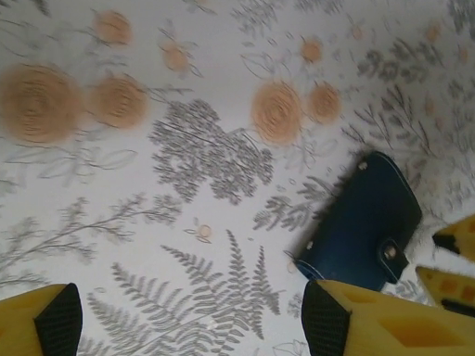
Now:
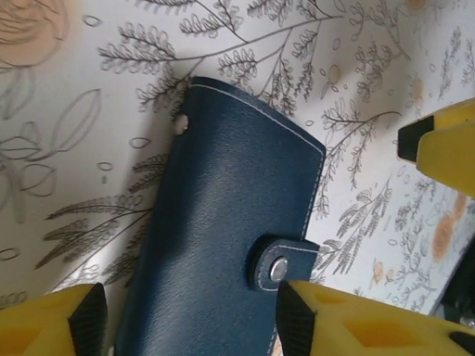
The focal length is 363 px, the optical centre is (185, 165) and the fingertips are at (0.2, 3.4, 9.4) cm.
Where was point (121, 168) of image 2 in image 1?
[334, 173]
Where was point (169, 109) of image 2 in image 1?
[356, 161]
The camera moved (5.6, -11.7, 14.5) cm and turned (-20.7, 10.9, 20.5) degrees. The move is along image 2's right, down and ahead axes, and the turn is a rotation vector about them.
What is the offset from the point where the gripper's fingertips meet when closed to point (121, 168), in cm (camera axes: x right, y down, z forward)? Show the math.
In image 1: (334, 173)
Lens distortion: small
Corrected for the turn = (334, 173) rotated by (20.7, -10.9, -20.5) degrees = (237, -1)
Shift in y = -1 - 168 = -169 px
Pixels from centre = -1 - 165 = -166 px
Depth = (focal length * move down - pixels from centre * move ahead) / shift = (363 * (-11.7) - (-166) * 14.5) / (-169) = (-4247.1 - (-2407)) / (-169) = -1840.1 / (-169) = 10.9 cm
Right of the camera = (x - centre x) * depth / focal length = (121 - 185) * 10.9 / 363 = -1.9 cm
Down from the camera = (y - centre y) * depth / focal length = (168 - 165) * 10.9 / 363 = 0.1 cm
Offset = (right, down, depth) - fingertips = (-1.9, 0.1, 10.9) - (0.2, 3.4, 9.4) = (-2.1, -3.3, 1.5) cm
Between the fingers? no
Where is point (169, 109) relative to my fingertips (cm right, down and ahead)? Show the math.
In image 1: (356, 161)
Lens distortion: small
Corrected for the turn = (356, 161) rotated by (20.7, -10.9, -20.5) degrees = (255, -21)
Shift in y = -21 - 109 = -130 px
Pixels from centre = -21 - 165 = -186 px
Depth = (focal length * move down - pixels from centre * move ahead) / shift = (363 * (-11.7) - (-186) * 14.5) / (-130) = (-4247.1 - (-2697)) / (-130) = -1550.1 / (-130) = 11.9 cm
Right of the camera = (x - centre x) * depth / focal length = (169 - 185) * 11.9 / 363 = -0.5 cm
Down from the camera = (y - centre y) * depth / focal length = (109 - 165) * 11.9 / 363 = -1.8 cm
Offset = (right, down, depth) - fingertips = (-0.5, -1.8, 11.9) - (0.2, 3.4, 9.4) = (-0.7, -5.2, 2.5) cm
Between the fingers? no
